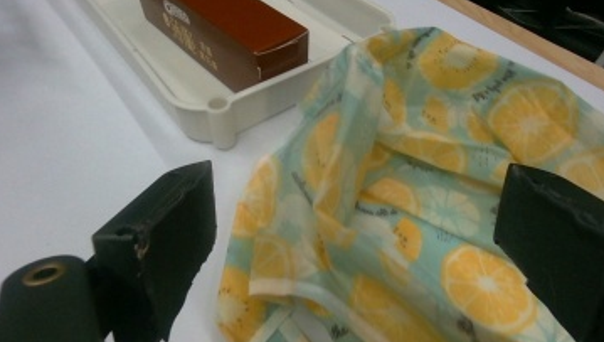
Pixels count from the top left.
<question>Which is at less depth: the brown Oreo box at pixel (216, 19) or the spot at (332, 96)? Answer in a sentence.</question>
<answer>In this photo, of the brown Oreo box at pixel (216, 19) and the spot at (332, 96), the one closer to the camera is the spot at (332, 96).</answer>
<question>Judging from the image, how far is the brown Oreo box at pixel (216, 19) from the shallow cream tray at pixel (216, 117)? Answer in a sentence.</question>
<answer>Between the brown Oreo box at pixel (216, 19) and the shallow cream tray at pixel (216, 117), the distance is 3.2 inches.</answer>
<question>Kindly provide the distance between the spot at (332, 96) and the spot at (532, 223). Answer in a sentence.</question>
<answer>As the crow flies, the spot at (332, 96) to the spot at (532, 223) is 5.6 inches.</answer>
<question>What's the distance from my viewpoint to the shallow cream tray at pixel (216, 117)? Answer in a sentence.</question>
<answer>Along the camera's viewing axis, the shallow cream tray at pixel (216, 117) is 9.2 inches out.</answer>
